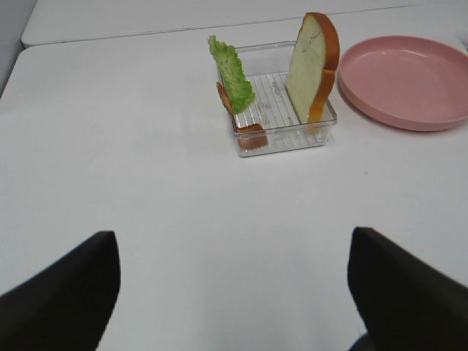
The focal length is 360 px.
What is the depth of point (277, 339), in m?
0.331
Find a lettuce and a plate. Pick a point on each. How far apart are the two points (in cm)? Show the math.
Lettuce: at (239, 91), depth ≈ 51.0 cm
Plate: at (406, 82), depth ≈ 56.7 cm
Offset in the image plane ≈ 26.3 cm
Depth offset = 56.7 − 51.0 = 5.7 cm
Total distance = √(offset in the image plane² + depth offset²) = √(26.3² + 5.7²) = 26.9 cm
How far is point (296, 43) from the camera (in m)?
0.510
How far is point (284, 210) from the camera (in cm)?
42.3
